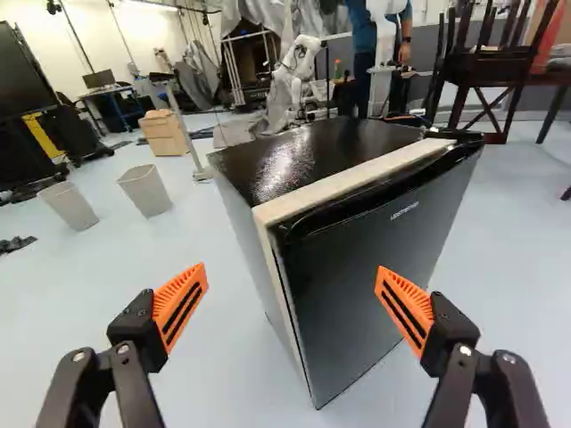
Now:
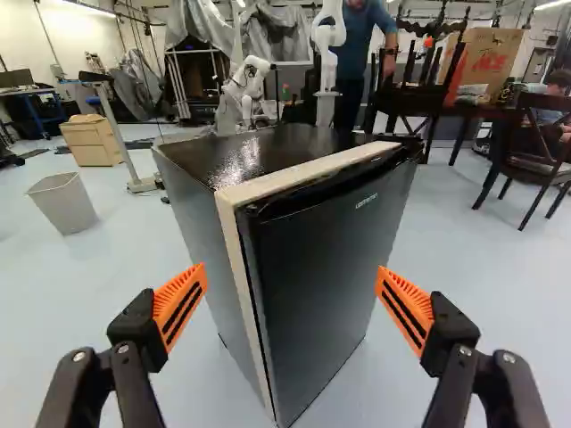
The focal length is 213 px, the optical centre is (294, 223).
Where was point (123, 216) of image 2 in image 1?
[189, 201]
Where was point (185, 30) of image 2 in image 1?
[238, 15]
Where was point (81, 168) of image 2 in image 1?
[157, 158]
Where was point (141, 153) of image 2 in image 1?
[203, 143]
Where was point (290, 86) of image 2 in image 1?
[342, 62]
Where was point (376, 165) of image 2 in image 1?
[420, 170]
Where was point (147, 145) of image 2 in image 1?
[208, 135]
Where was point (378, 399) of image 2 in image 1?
[415, 398]
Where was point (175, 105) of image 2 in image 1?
[231, 93]
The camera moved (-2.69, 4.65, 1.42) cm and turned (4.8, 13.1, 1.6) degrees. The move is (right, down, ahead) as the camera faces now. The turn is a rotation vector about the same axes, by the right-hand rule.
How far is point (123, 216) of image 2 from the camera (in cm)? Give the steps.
In image 1: (189, 201)
Lens distortion: small
With the camera's turn undone = (189, 201) rotated by (-4.8, -13.1, -1.6) degrees = (120, 221)
Disparity in y = 221 - 216 = 5 px, too small to triangulate
Depth by eye ≈ 181.2 cm
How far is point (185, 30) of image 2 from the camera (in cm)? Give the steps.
In image 1: (238, 15)
Lens distortion: too large to triangulate
Depth by eye ≈ 395.9 cm
